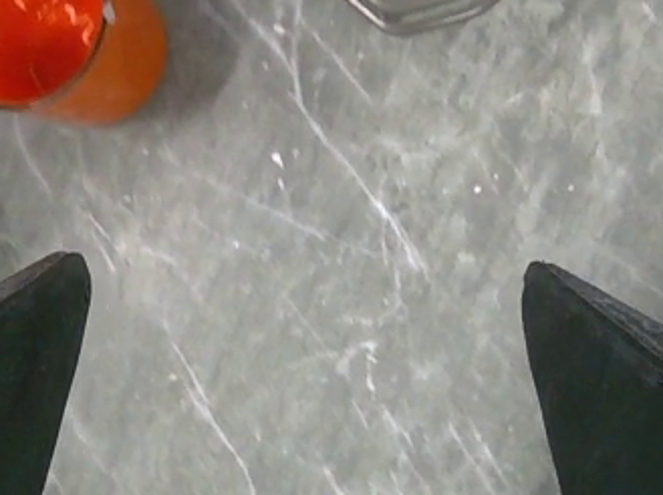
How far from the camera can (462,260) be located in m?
0.392

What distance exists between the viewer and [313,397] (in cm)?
40.4

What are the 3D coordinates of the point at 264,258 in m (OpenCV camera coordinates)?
(-0.034, 0.005, 0.406)

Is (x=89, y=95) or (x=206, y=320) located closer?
(x=89, y=95)

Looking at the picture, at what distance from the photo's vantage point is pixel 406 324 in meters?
0.397

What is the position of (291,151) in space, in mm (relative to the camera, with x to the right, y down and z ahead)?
(-21, -49, 403)

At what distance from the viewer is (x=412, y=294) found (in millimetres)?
396

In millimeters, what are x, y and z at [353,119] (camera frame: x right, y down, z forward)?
(11, -65, 398)

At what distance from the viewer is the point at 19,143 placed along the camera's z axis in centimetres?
42.5

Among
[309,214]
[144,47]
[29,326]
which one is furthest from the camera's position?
[309,214]

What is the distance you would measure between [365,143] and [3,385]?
303 mm

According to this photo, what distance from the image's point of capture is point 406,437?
0.398 metres

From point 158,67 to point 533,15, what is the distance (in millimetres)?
192

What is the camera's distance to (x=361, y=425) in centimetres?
40.1

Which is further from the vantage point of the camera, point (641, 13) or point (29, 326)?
point (641, 13)

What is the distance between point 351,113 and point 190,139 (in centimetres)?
8.6

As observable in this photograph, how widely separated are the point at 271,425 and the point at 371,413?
5.2cm

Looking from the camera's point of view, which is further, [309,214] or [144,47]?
[309,214]

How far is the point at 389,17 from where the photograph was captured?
395mm

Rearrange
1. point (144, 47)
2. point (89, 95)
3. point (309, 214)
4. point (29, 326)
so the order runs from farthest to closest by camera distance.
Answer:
point (309, 214), point (144, 47), point (89, 95), point (29, 326)

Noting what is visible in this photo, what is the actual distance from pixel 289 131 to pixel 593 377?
30.2 cm

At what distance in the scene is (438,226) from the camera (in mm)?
393

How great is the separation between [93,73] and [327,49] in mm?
122
